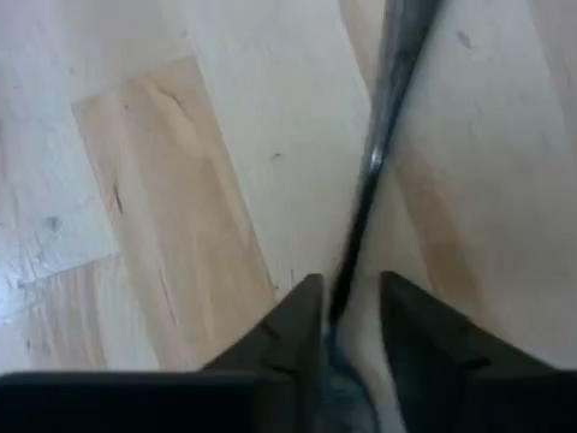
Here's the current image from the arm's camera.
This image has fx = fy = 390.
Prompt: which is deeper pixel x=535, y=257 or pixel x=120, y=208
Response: pixel x=120, y=208

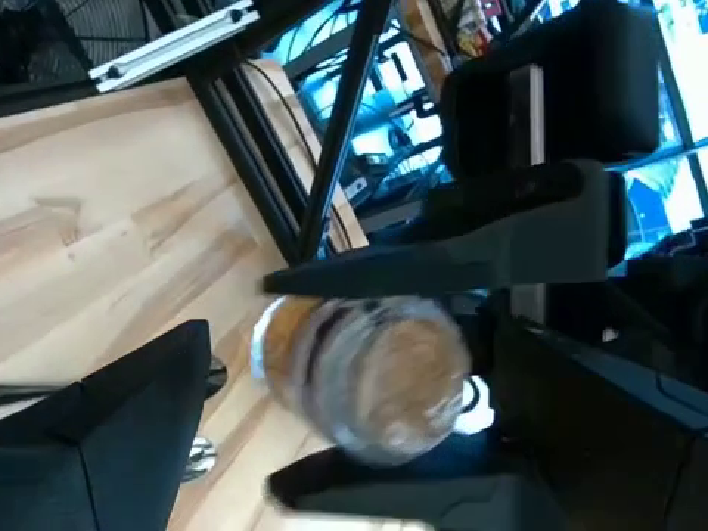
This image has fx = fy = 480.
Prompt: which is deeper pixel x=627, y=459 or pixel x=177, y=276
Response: pixel x=177, y=276

